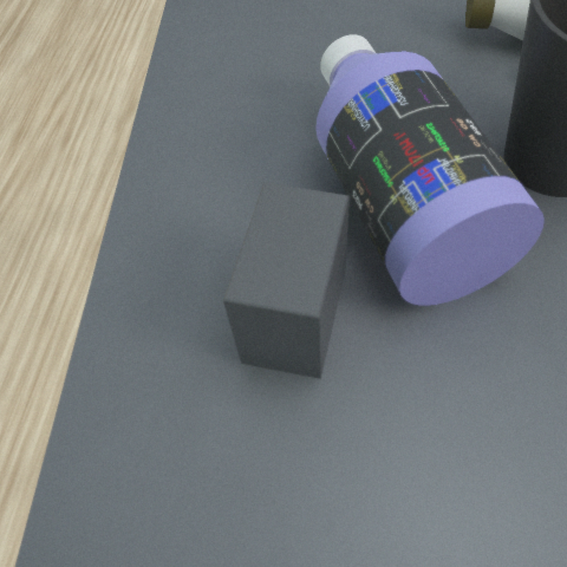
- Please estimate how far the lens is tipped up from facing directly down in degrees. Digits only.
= 32
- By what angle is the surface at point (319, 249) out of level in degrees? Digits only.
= 0
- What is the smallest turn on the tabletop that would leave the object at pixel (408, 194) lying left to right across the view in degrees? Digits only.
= 70
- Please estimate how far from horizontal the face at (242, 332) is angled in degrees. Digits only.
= 90
